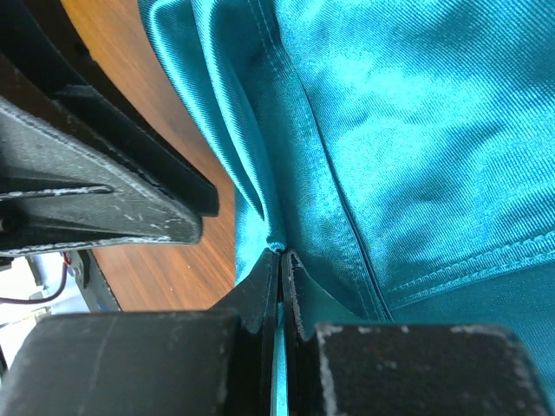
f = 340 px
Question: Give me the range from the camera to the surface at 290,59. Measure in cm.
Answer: 12.6 cm

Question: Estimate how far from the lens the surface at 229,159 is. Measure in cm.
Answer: 14.0 cm

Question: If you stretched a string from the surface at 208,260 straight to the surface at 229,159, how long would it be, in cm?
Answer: 9.4 cm

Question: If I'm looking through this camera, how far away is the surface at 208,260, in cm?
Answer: 21.4 cm

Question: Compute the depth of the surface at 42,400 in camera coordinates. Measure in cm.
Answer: 2.9 cm

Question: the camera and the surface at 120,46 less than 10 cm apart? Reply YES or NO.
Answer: NO

